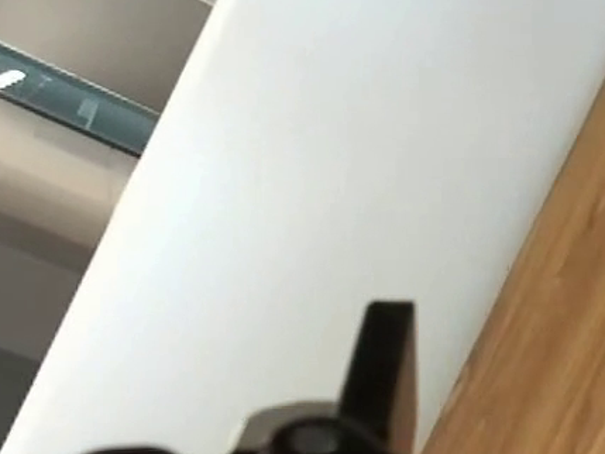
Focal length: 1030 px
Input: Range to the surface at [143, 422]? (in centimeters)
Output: 88.1
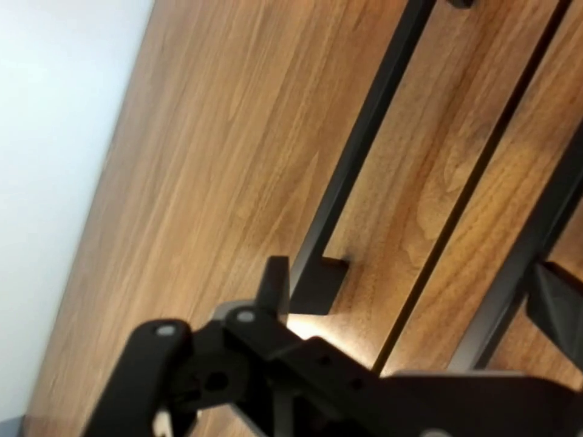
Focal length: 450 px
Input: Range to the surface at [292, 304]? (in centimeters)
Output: 24.7
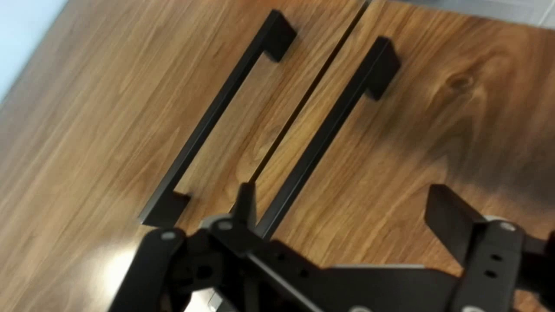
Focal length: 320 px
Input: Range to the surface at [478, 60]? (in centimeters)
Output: 21.2
